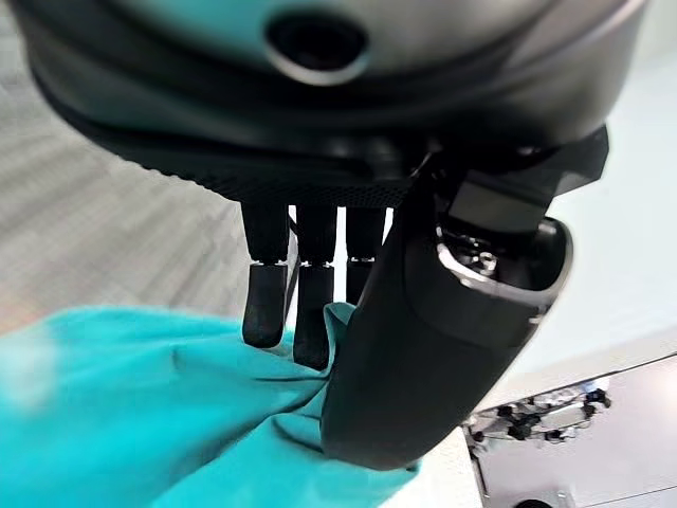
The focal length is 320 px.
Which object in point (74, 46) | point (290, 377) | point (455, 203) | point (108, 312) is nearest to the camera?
point (74, 46)

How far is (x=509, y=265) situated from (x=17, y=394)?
19.2 cm

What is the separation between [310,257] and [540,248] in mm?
103

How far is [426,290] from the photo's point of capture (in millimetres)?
61

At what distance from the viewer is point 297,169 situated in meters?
0.067

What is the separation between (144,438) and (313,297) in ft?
0.283

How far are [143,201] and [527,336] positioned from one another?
109.7 cm

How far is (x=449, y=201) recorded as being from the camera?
0.067m

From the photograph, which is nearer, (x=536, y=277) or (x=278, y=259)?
(x=536, y=277)

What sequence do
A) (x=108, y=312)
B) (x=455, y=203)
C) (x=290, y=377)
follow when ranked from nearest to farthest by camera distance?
(x=455, y=203) < (x=290, y=377) < (x=108, y=312)

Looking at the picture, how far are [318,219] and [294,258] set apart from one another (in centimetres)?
3.1

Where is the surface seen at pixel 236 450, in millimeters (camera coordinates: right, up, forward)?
(-42, -65, 113)

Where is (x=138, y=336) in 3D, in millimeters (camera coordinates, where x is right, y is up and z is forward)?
(-105, -34, 155)

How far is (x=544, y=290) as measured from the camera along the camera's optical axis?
61 millimetres

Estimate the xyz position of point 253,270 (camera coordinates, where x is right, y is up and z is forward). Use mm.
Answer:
(-48, -2, 152)

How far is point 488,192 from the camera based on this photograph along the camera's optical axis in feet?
0.211

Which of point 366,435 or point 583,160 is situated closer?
point 583,160

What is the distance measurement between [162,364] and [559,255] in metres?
0.154

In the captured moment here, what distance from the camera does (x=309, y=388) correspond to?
0.126 metres

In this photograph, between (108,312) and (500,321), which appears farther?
(108,312)

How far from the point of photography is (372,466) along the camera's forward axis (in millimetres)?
89

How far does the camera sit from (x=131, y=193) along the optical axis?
2.962ft

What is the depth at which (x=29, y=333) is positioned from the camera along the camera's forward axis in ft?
0.490
